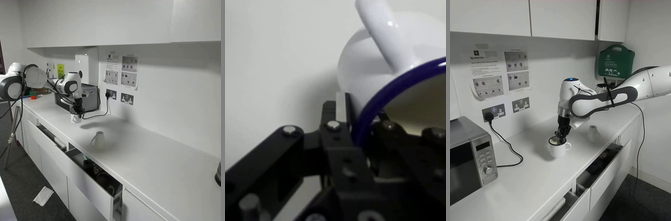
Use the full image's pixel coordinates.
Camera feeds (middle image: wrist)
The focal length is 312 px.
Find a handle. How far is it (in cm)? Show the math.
Position in the image: (385, 30)
Edge pixels: (372, 39), (397, 25)
Apparent size = √((397 - 372)² + (39 - 25)²) = 29 px
Real size ≈ 1.3 cm
Depth = focal length × real size / apparent size = 312 × 1.3 / 29 = 14.0 cm
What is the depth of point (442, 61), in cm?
13.3
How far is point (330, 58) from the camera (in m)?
0.283
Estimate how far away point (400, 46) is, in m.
0.142
